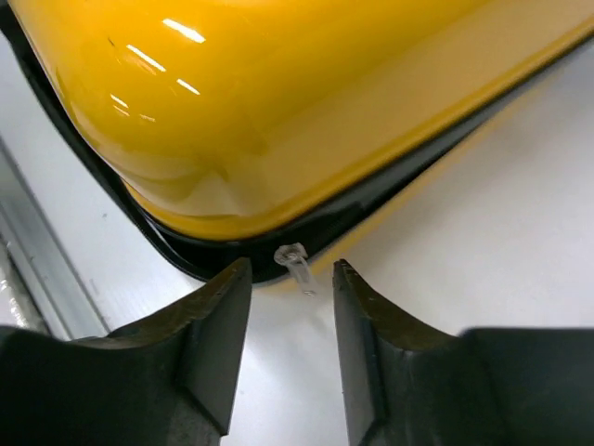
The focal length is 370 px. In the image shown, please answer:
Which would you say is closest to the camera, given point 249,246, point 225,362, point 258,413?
point 225,362

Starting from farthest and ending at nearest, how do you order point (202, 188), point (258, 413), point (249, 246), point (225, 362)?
point (258, 413) > point (249, 246) > point (202, 188) > point (225, 362)

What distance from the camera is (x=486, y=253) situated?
30.6 cm

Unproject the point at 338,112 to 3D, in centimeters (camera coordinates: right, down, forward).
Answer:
(1.2, -3.9, 13.2)

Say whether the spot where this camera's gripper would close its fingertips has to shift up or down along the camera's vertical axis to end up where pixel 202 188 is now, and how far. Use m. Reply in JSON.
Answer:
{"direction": "up", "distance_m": 0.031}

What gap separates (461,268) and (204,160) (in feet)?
0.828

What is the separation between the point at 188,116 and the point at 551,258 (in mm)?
313

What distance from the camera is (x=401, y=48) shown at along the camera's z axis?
125 mm

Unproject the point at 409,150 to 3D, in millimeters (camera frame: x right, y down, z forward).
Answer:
(54, -36, 188)

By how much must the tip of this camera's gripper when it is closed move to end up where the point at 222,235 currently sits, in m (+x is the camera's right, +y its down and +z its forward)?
(-0.033, -0.012, 0.020)

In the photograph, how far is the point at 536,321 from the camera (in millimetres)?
285

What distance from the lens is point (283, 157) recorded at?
134 millimetres

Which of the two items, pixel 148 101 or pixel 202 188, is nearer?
pixel 148 101

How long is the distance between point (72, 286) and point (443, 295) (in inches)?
12.55

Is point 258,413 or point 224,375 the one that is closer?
point 224,375

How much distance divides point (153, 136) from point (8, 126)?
0.378 meters

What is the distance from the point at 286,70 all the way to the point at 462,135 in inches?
5.02

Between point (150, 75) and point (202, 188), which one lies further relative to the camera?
point (202, 188)

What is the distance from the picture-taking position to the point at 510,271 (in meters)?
0.299

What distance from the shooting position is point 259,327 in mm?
297

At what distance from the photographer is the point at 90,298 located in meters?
0.314

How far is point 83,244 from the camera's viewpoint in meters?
0.330

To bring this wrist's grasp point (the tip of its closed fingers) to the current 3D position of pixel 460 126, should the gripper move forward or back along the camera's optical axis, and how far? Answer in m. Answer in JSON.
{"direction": "forward", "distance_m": 0.046}

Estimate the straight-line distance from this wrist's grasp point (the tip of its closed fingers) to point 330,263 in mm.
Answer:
164

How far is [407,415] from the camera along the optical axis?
51 millimetres

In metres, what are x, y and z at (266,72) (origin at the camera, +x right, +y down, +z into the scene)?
(-0.012, -0.045, 0.112)

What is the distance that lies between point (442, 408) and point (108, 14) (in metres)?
0.135
